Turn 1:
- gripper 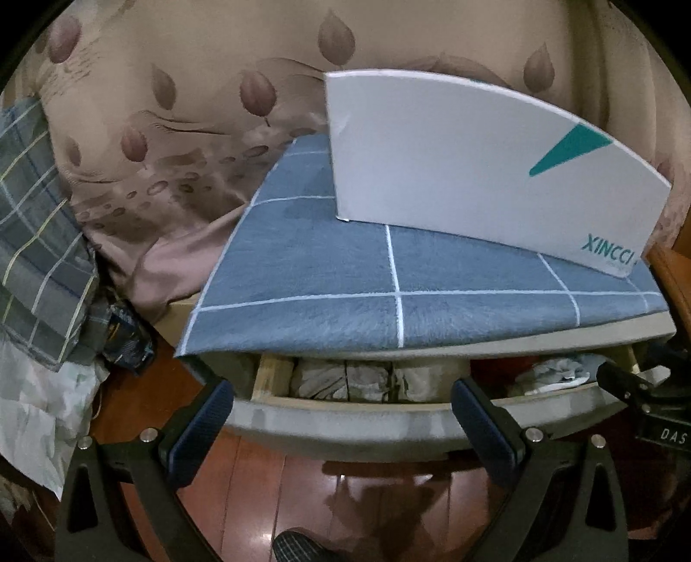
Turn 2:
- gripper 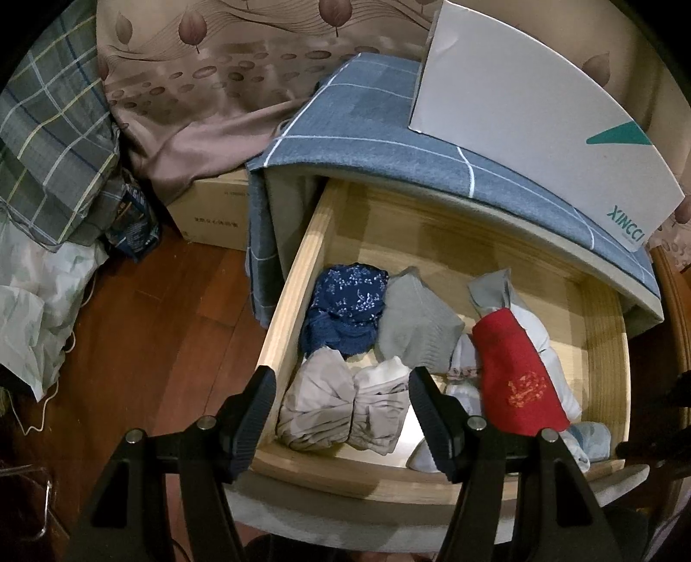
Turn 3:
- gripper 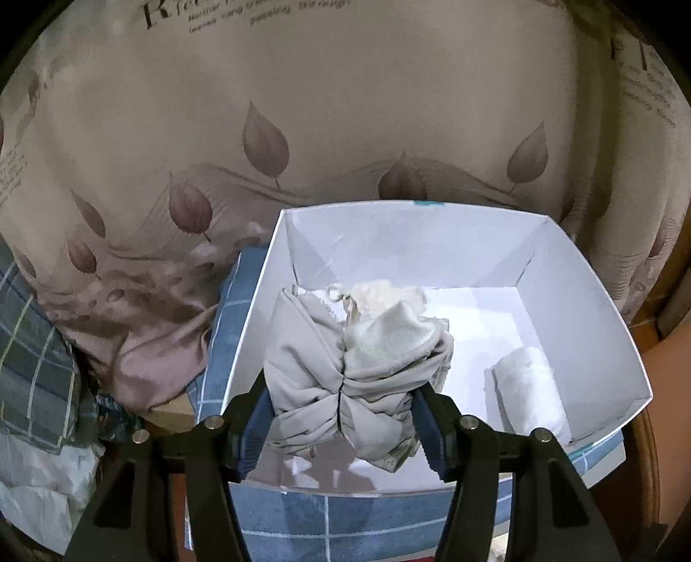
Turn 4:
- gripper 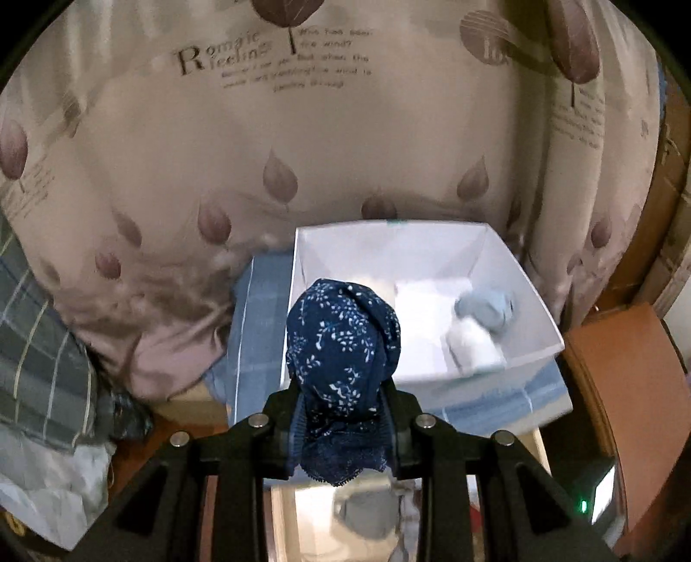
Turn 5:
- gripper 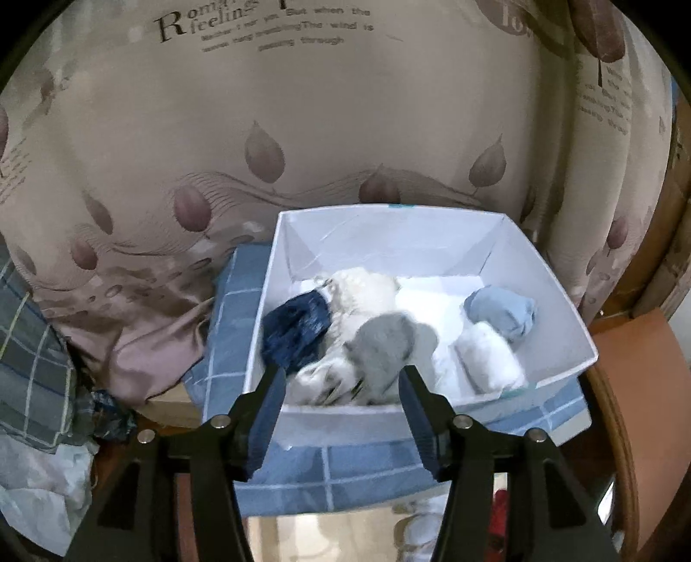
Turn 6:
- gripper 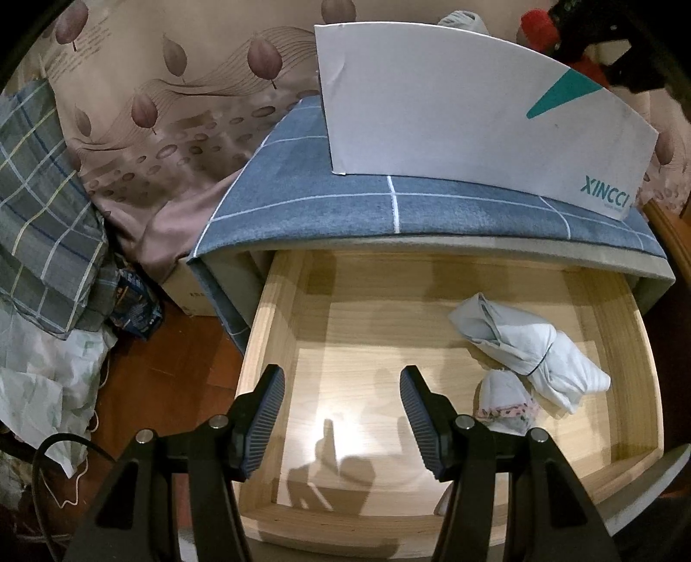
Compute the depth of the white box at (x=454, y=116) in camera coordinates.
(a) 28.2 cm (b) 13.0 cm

(b) 13.0 cm

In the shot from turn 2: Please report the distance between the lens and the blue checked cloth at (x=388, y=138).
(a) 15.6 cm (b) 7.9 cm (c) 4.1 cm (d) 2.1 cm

(a) 15.6 cm

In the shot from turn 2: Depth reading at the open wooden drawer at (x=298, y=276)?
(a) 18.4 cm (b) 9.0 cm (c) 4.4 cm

(a) 18.4 cm

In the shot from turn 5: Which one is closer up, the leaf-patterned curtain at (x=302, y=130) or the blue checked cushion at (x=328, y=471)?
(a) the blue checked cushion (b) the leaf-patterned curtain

(a) the blue checked cushion

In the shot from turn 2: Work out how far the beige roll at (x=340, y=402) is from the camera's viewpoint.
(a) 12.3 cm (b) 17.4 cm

(b) 17.4 cm

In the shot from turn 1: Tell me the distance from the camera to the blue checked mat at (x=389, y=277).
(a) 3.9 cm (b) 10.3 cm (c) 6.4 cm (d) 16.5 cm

(d) 16.5 cm

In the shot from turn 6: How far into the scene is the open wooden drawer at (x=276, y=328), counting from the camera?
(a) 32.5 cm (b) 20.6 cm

(b) 20.6 cm

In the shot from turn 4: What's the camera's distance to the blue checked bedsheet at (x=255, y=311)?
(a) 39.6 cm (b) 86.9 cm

(a) 39.6 cm

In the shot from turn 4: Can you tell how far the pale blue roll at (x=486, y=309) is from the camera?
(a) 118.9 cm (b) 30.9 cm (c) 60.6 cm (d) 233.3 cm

(b) 30.9 cm

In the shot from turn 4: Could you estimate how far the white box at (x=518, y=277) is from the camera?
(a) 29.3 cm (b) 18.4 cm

(a) 29.3 cm

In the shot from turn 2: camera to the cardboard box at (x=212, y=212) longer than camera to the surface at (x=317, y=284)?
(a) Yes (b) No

(a) Yes

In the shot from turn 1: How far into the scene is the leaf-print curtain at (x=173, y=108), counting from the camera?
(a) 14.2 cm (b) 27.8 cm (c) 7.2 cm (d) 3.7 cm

(b) 27.8 cm

